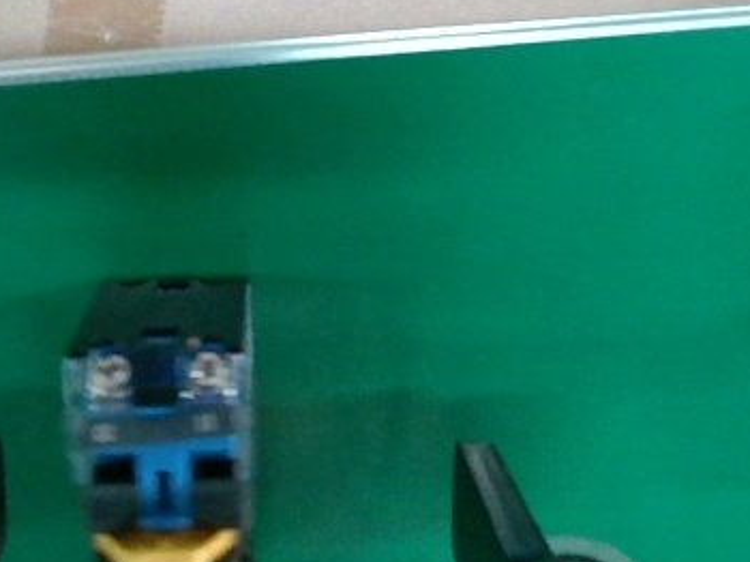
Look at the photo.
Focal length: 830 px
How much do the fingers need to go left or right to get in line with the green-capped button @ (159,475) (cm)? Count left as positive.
1.0

